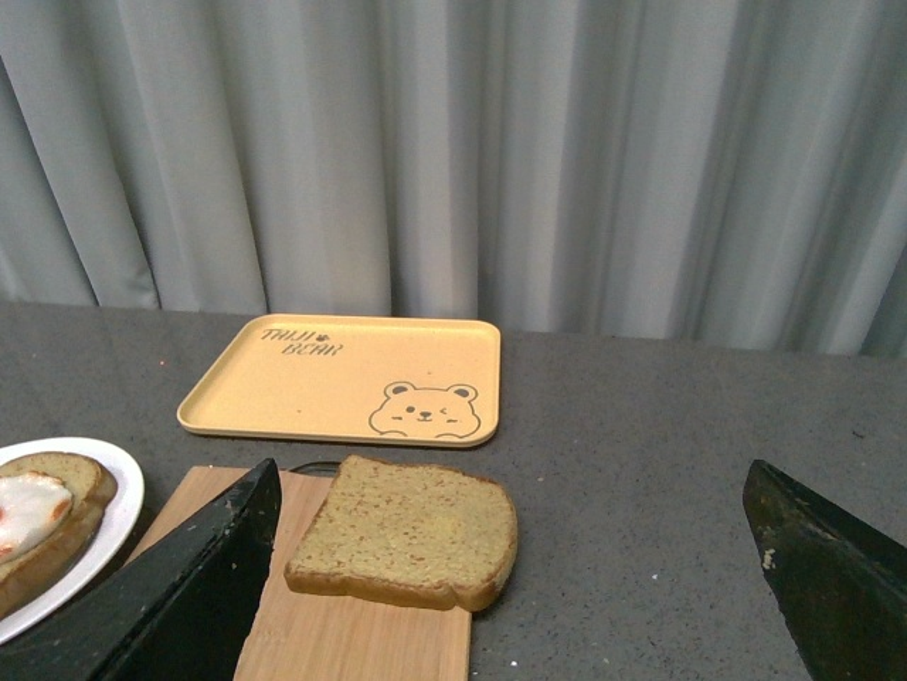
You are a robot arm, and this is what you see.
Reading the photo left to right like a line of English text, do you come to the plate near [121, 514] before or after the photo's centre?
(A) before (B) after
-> A
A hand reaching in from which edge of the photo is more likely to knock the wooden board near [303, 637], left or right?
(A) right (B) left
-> B
